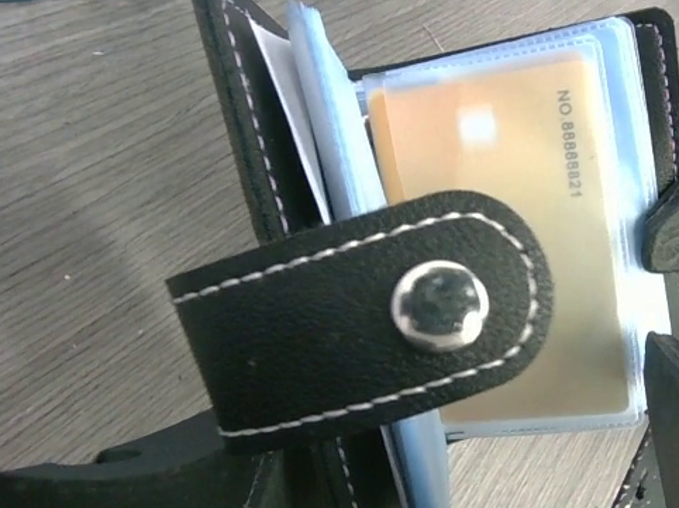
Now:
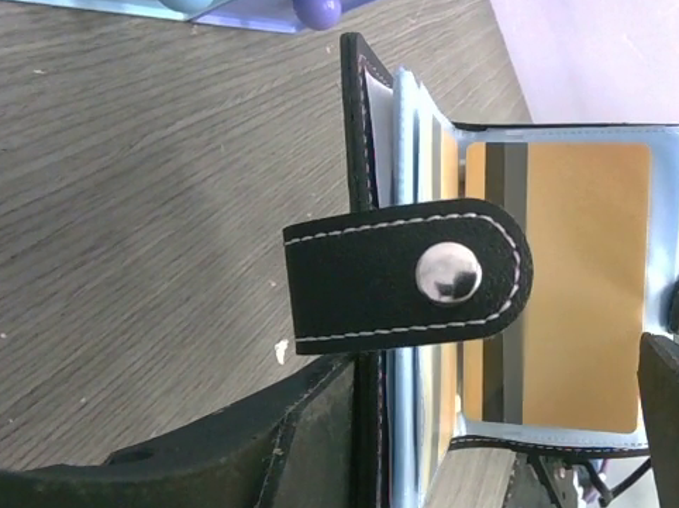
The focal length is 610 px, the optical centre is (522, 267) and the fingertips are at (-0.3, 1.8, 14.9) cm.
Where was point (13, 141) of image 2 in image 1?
[74, 115]
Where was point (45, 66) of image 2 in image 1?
[104, 48]
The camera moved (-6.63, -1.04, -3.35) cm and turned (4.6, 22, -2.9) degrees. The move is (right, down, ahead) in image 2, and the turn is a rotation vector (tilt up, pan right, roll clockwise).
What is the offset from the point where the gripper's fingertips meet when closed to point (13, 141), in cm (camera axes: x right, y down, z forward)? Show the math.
In image 1: (74, 115)
Lens distortion: small
Without the rotation = (74, 115) rotated by (-4.6, -22, 2.9) degrees = (-428, 61)
Shift in x = -428 - 13 = -441 px
Pixels from centre = -428 - 522 = -950 px
Depth = (focal length · move right - pixels from centre · move ahead) / shift = (610 · (-6.63) - (-950) · (-3.35)) / (-441) = (-4044.3 - 3182.5) / (-441) = -7226.8 / (-441) = 16.4 cm
Right of the camera ≈ -13.9 cm
Down from the camera ≈ -3.4 cm
From the fingertips = (right, down, depth) - fingertips = (-13.9, -3.4, 16.4) - (-0.3, 1.8, 14.9) = (-13.6, -5.2, 1.5) cm
Between the fingers? no
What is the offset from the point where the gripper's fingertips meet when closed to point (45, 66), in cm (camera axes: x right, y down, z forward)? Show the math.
In image 1: (104, 48)
Lens distortion: small
Without the rotation = (104, 48) rotated by (-4.6, -22, 2.9) degrees = (-347, -23)
Shift in x = -347 - 45 = -392 px
Pixels from centre = -347 - 522 = -869 px
Depth = (focal length · move right - pixels from centre · move ahead) / shift = (610 · (-6.63) - (-869) · (-3.35)) / (-392) = (-4044.3 - 2911.15) / (-392) = -6955.45 / (-392) = 17.7 cm
Right of the camera ≈ -14.0 cm
Down from the camera ≈ -5.9 cm
From the fingertips = (right, down, depth) - fingertips = (-14.0, -5.9, 17.7) - (-0.3, 1.8, 14.9) = (-13.7, -7.7, 2.8) cm
Between the fingers? no
